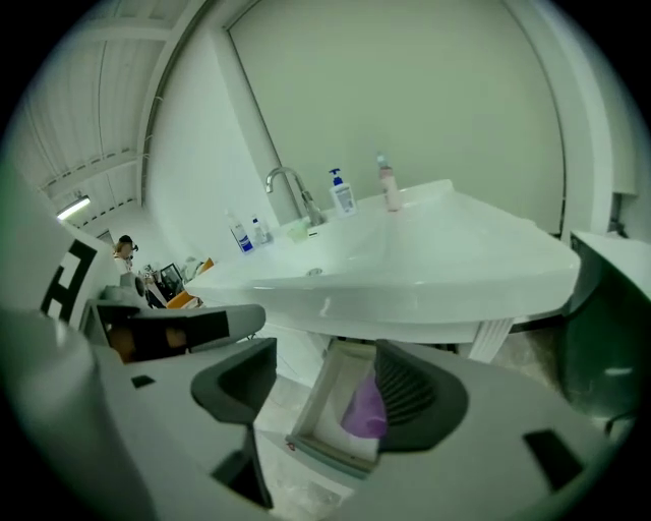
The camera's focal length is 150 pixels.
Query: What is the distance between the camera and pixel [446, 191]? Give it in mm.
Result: 392 mm
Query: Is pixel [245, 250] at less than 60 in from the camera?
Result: yep
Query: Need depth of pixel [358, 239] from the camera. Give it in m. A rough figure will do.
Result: 0.51 m
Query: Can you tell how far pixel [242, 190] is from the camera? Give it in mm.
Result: 751 mm
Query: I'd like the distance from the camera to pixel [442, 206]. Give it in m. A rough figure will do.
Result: 0.32 m
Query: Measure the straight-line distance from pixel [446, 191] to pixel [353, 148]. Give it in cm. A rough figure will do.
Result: 45 cm
